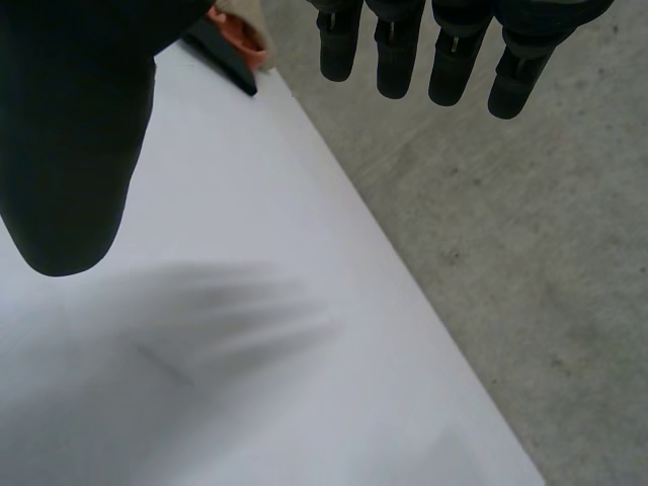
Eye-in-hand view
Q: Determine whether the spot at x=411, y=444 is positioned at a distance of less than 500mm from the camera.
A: yes
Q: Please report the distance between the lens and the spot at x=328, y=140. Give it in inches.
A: From the lens, the spot at x=328, y=140 is about 30in away.
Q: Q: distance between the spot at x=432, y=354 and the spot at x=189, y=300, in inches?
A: The vector from the spot at x=432, y=354 to the spot at x=189, y=300 has a length of 14in.
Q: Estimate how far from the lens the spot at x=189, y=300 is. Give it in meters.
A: The estimated depth of the spot at x=189, y=300 from the camera is 0.25m.
